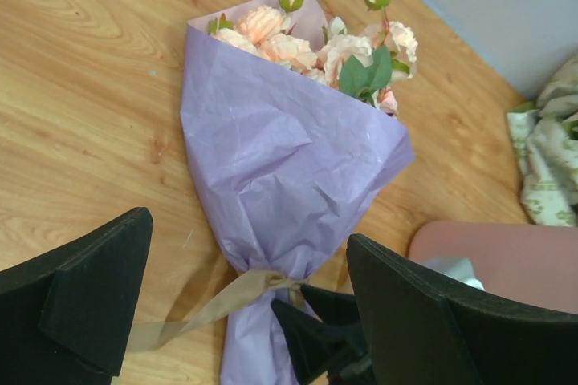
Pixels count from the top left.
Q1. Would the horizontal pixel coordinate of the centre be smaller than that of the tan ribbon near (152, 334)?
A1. no

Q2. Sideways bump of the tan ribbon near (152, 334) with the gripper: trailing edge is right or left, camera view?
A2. right

